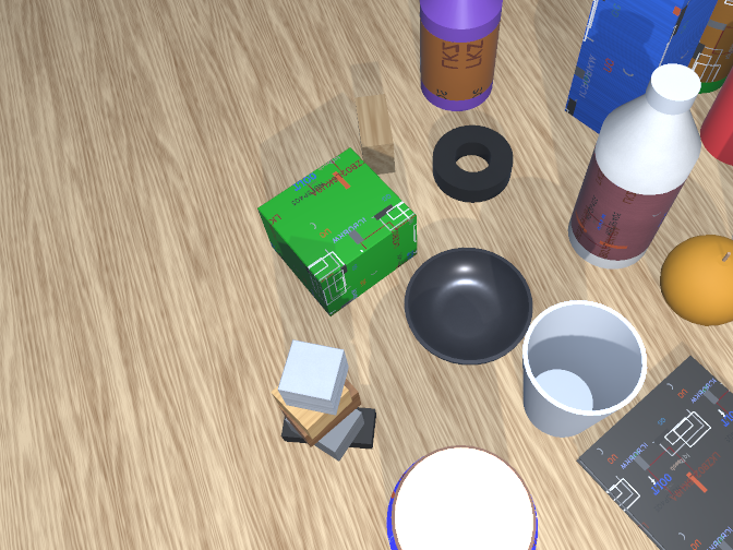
Could you estimate how far the block seen at (375,133) is from the camera in millimetres?

615 millimeters

If you stretched a string from the cube seen at (313,377) straight to the bowl seen at (468,306), how long would it be in millimetres?

190 millimeters

Is the bowl seen at (468,306) or the cube seen at (313,377) the nearer one?

The cube

Find the distance between the surface at (142,112) and the block seen at (375,133). [millimetres]

239 millimeters

At what distance from the camera does the surface at (589,265) appear in millimetres?

590 millimeters

Check if the surface at (621,307) is closer to camera than the surface at (142,112).

Yes

